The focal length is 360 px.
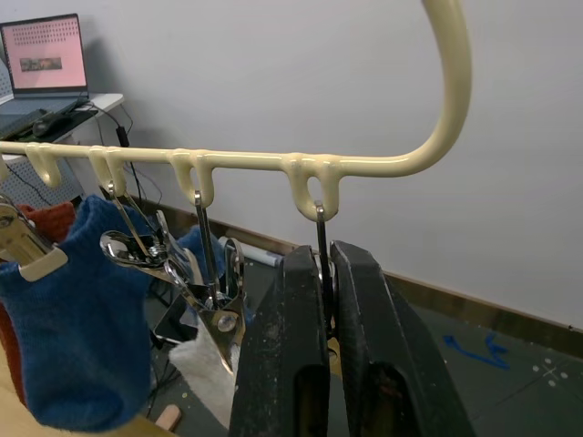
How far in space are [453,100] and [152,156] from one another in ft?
0.31

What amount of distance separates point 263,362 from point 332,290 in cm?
3.2

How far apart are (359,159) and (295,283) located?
0.130 feet

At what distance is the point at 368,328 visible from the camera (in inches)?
2.56

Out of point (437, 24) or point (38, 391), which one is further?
point (38, 391)

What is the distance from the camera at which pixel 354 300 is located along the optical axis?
0.233 ft

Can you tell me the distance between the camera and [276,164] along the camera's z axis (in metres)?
0.10

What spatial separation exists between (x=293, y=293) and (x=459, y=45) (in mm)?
60

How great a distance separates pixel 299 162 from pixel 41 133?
1.05 m

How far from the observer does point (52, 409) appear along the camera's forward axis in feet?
0.78

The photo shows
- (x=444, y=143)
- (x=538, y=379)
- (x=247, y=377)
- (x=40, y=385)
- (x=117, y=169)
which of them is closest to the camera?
(x=247, y=377)

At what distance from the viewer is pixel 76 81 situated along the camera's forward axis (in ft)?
3.39

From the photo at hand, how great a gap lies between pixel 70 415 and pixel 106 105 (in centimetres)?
95.2

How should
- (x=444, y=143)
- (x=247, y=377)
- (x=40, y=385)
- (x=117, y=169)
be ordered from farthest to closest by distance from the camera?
(x=40, y=385) > (x=117, y=169) > (x=444, y=143) > (x=247, y=377)

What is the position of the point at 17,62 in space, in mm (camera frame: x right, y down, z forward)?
(-865, -490, 1104)

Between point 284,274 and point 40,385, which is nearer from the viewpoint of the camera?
point 284,274

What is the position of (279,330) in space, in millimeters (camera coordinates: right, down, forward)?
(-3, 21, 66)

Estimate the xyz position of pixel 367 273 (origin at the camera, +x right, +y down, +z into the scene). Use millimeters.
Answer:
(16, 12, 78)

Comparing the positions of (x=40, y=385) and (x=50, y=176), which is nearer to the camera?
(x=50, y=176)

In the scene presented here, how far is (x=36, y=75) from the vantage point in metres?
1.09

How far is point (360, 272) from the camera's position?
79 mm

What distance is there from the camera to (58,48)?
1027 mm

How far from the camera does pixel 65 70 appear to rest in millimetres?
1039
